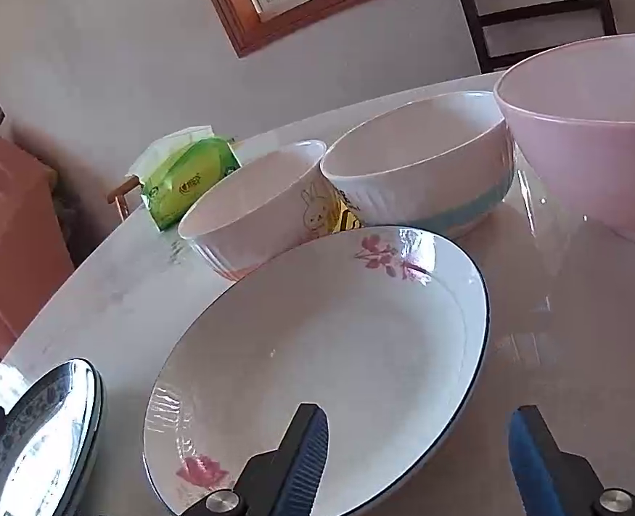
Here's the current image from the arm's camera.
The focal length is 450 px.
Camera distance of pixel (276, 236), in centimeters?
Its depth is about 26.0cm.
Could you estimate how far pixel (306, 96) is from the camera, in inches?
I'd say 50.8in.
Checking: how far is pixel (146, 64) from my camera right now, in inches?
Looks like 58.0in.
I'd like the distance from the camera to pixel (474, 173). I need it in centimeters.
The camera is 20.3cm from pixel (474, 173).
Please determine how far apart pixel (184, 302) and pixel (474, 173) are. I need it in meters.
Approximately 0.251m.
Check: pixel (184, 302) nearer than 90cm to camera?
yes
